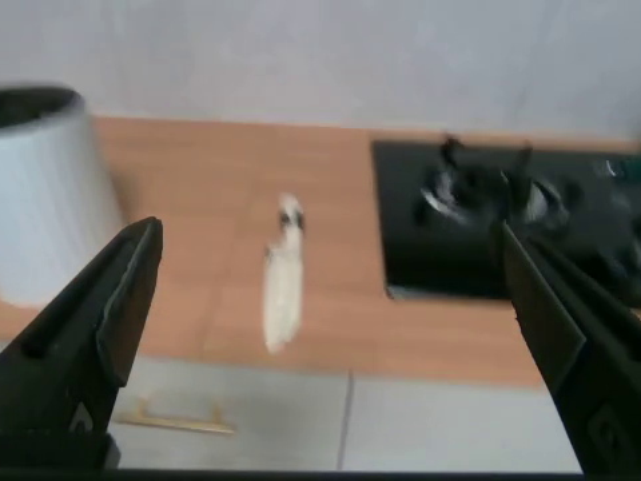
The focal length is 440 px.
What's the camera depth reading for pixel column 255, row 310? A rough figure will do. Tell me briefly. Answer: 47 cm.
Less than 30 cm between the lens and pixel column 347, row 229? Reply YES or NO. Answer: NO.
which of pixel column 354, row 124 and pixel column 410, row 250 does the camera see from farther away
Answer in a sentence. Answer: Pixel column 354, row 124 lies farther out.
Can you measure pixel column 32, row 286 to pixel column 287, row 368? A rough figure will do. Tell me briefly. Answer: Approximately 29 cm.
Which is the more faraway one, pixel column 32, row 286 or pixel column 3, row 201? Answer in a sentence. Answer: Pixel column 32, row 286 is deeper.
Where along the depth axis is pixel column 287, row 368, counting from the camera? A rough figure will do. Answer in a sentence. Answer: It's about 42 cm away.
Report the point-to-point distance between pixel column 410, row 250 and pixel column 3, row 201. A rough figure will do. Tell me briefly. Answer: 45 cm
